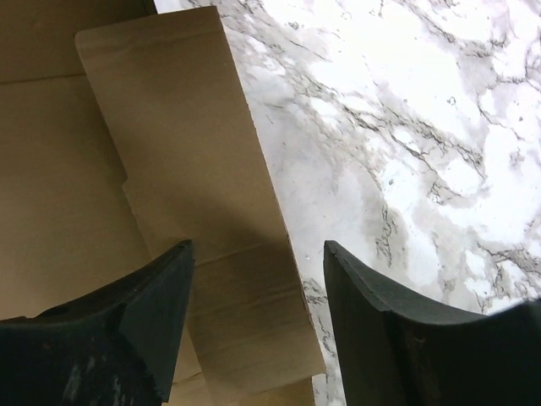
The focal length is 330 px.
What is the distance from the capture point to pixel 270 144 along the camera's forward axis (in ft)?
0.686

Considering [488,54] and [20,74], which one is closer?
[20,74]

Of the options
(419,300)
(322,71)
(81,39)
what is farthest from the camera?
(322,71)

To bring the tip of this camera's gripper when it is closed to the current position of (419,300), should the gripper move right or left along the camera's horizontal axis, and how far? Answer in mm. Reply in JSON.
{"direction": "right", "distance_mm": 41}

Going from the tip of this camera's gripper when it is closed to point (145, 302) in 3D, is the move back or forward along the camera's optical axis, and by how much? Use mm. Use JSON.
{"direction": "back", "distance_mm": 56}

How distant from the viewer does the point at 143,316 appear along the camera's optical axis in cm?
9.1

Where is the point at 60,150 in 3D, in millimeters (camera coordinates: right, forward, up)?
(-108, 167, 28)

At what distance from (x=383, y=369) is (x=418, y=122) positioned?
21.1 cm

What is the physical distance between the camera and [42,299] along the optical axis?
0.169 m

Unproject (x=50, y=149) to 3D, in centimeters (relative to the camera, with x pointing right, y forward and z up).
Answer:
(-11.3, 16.6, 2.8)

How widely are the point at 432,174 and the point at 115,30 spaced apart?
22.0cm

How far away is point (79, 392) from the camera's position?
65mm

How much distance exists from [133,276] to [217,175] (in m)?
0.057

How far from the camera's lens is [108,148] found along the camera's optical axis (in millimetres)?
173

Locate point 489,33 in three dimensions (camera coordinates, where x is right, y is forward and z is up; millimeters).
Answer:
(175, 265, 139)

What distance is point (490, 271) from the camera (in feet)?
0.859

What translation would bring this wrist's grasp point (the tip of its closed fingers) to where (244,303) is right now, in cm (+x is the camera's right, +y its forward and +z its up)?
(-0.7, 0.0, -2.5)

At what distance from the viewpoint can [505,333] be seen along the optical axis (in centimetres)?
4.0

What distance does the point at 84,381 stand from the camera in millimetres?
65

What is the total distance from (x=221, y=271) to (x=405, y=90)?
189 mm

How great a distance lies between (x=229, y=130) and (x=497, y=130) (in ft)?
0.781

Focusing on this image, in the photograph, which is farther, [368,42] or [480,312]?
[480,312]

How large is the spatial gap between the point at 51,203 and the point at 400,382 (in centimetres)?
17.6

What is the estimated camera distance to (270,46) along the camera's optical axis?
210 millimetres

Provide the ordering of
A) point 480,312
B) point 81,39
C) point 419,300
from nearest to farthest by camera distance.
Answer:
point 419,300, point 81,39, point 480,312

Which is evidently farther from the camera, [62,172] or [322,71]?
[322,71]

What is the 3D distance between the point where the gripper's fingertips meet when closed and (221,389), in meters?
0.068
